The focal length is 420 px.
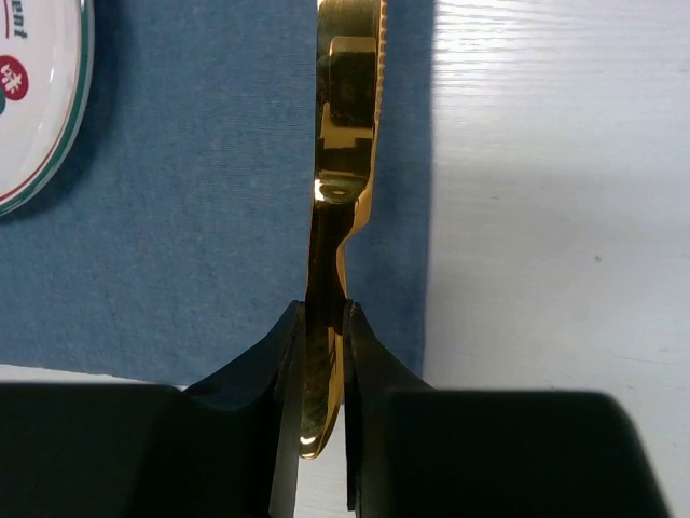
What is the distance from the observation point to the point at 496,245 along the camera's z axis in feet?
0.591

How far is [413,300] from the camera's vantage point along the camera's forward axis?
0.193 metres

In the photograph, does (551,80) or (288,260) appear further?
(288,260)

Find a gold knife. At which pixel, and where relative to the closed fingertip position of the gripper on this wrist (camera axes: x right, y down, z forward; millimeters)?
[345,130], offset (6, -57, -23)

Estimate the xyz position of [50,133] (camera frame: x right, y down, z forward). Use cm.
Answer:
(-12.9, -5.8, 18.2)

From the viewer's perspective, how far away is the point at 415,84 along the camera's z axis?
16.4cm

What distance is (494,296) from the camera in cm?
18.8

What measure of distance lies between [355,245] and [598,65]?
11.6 centimetres

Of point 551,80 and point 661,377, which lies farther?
point 661,377

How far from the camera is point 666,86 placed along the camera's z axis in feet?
0.501

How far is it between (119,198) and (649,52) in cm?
22.9

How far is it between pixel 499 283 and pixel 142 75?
18.0 centimetres

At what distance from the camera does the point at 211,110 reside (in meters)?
0.181

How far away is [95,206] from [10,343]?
11.2 cm

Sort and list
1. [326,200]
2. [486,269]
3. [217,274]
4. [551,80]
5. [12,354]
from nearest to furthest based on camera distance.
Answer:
[326,200]
[551,80]
[486,269]
[217,274]
[12,354]

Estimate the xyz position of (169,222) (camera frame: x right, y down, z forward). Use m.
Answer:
(-0.084, -0.020, 0.202)

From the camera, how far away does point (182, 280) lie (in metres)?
0.211

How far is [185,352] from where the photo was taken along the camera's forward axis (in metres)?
0.225
